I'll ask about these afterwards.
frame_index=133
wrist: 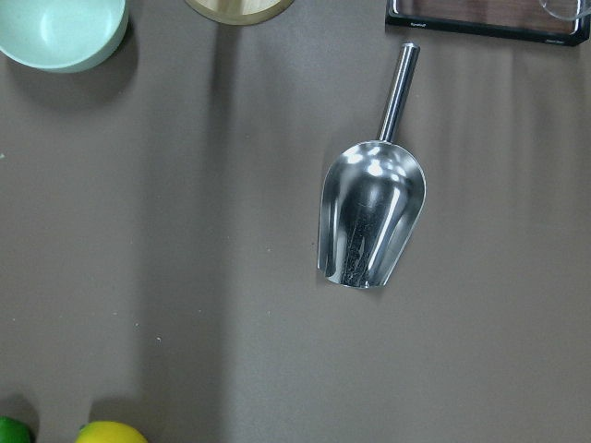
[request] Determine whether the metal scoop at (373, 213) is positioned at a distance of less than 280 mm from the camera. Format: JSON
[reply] {"answer": false}
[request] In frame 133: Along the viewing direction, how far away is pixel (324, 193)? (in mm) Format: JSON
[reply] {"answer_mm": 420}
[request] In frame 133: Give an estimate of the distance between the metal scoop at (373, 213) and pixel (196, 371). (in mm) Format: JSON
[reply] {"answer_mm": 240}
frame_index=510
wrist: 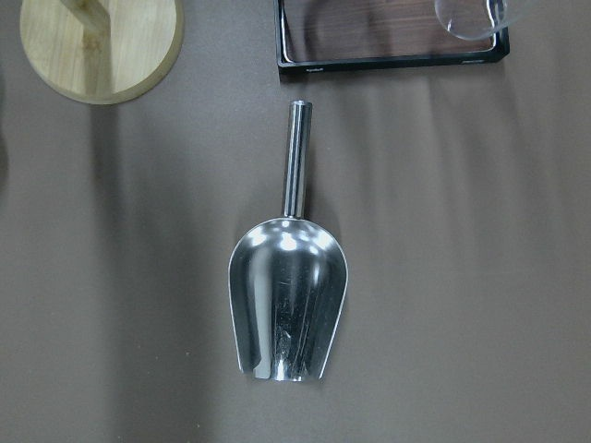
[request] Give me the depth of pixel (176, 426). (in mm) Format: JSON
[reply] {"answer_mm": 377}
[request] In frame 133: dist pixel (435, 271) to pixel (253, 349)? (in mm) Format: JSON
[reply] {"answer_mm": 205}
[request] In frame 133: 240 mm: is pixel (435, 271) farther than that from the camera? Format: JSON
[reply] {"answer": true}
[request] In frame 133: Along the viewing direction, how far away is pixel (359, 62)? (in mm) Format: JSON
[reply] {"answer_mm": 454}
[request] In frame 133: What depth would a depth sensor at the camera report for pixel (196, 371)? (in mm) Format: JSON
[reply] {"answer_mm": 435}
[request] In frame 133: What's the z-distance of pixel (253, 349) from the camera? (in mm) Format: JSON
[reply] {"answer_mm": 438}
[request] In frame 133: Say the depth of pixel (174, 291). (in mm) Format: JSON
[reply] {"answer_mm": 438}
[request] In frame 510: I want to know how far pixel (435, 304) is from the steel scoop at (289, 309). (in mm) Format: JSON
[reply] {"answer_mm": 134}
